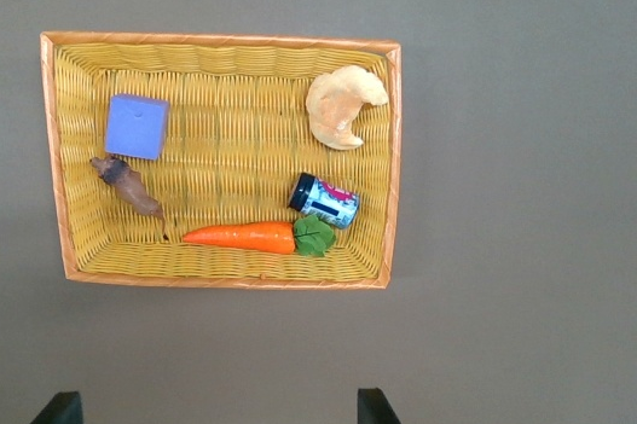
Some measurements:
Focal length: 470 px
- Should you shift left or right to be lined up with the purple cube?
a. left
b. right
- a
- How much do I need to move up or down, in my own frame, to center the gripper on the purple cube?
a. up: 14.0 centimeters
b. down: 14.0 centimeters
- a
